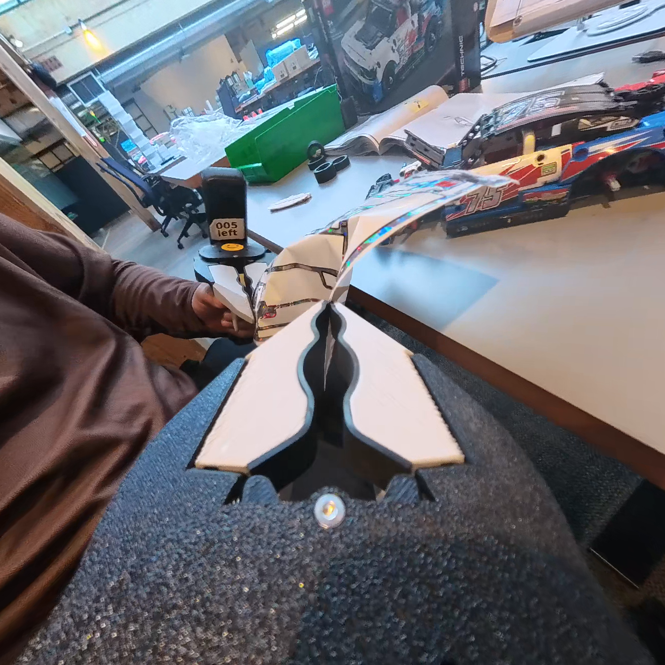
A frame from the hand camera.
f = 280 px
The segment joining the white table located at column 539, row 324 and the open instruction booklet located at column 414, row 118 has a length of 21.3 inches.
The segment joining the green bin located at column 287, row 140 and the sheet located at column 363, row 233 has a length of 28.1 inches.
The segment joining point column 158, row 204 and point column 514, row 206 has a length of 152.5 inches.
The segment joining point column 208, row 56 and point column 41, row 275 has a length of 249.0 inches.
The segment joining point column 409, row 629 and point column 594, row 210 has a length of 12.5 inches.
From where the picture was taken, the white table located at column 539, row 324 is about 7.4 inches away.
